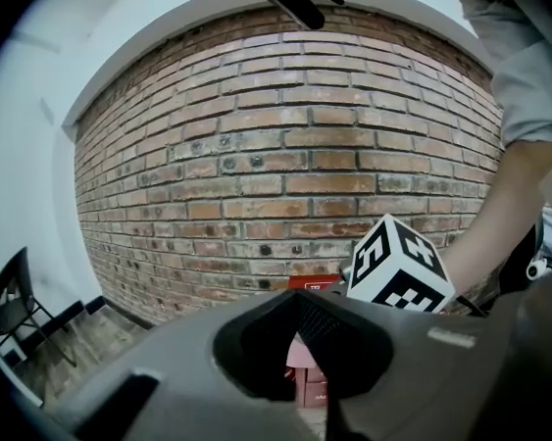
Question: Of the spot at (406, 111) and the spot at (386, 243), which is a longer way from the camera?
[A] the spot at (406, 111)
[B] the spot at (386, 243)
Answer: [A]

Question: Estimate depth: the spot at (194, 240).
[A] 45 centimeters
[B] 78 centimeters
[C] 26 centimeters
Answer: [A]

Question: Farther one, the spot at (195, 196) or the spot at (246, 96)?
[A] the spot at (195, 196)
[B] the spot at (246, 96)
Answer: [A]

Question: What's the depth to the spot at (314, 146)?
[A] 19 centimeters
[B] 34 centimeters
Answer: [B]

